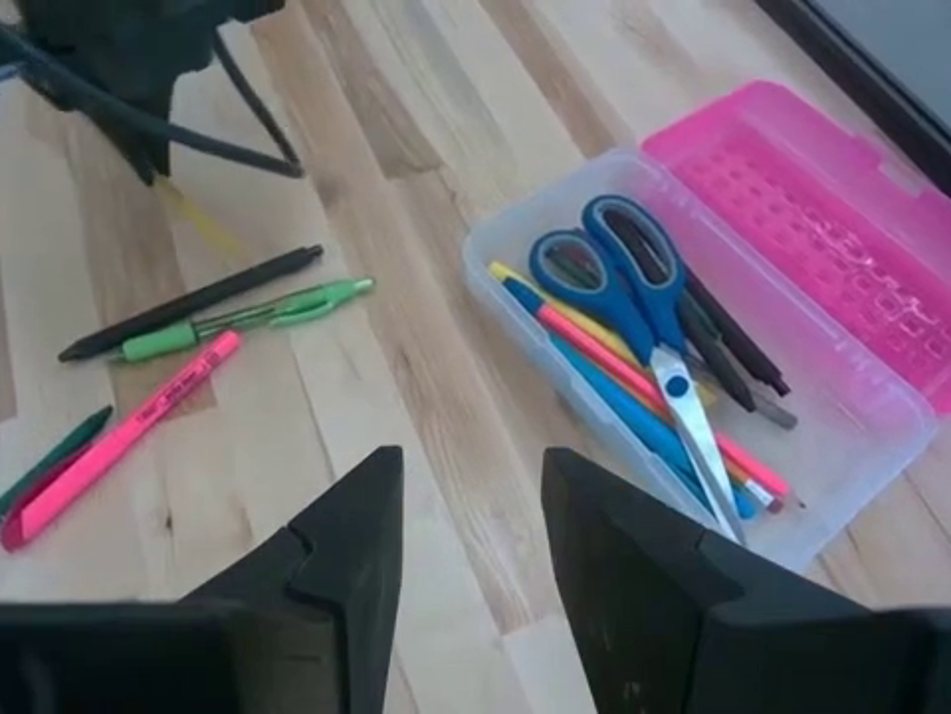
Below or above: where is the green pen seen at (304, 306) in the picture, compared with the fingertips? above
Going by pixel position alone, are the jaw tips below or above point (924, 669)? above
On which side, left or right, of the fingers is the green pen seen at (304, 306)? left
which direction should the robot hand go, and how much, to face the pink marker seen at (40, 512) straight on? left: 173 millimeters, down: 104 millimeters
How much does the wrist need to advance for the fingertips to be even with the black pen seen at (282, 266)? approximately 254 millimeters
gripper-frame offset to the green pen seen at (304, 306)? left: 69 millimeters, down: 38 millimeters, forward: 235 millimeters
